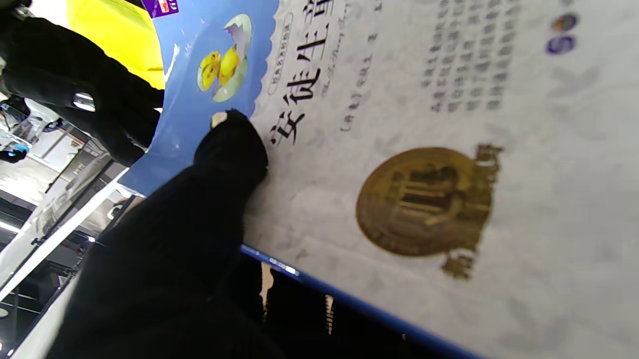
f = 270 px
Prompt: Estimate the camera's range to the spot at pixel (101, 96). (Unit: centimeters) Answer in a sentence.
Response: The distance between the lens and the spot at pixel (101, 96) is 25.3 cm.

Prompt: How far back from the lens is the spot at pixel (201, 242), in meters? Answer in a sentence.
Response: From the viewpoint of this photo, the spot at pixel (201, 242) is 0.069 m away.

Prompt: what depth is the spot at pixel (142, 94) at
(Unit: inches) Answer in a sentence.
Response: Relative to the camera, the spot at pixel (142, 94) sits at a depth of 10.7 in.

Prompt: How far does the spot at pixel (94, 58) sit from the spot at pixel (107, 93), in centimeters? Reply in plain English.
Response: Straight-line distance, the spot at pixel (107, 93) to the spot at pixel (94, 58): 4.4 cm.

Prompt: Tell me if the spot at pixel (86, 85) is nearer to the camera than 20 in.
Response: Yep

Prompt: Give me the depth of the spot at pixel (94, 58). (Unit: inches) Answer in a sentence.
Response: The depth of the spot at pixel (94, 58) is 10.4 in.

